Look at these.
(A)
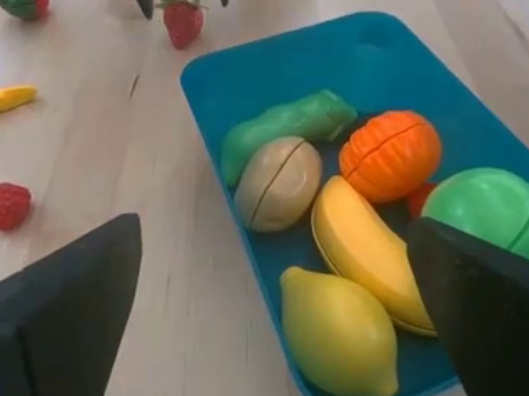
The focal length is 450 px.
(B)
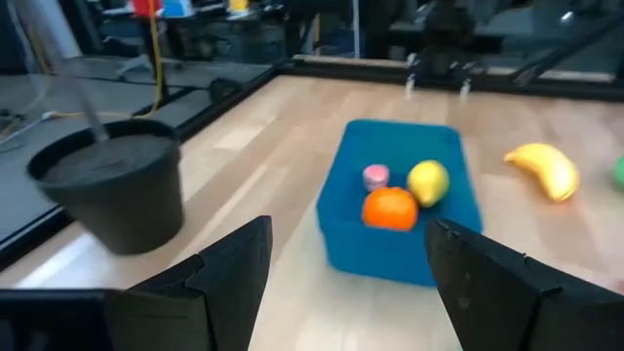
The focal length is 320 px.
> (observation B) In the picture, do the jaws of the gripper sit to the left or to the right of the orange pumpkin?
left
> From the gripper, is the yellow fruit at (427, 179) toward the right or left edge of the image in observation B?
right
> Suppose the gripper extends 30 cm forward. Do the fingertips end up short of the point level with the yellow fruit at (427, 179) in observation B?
no
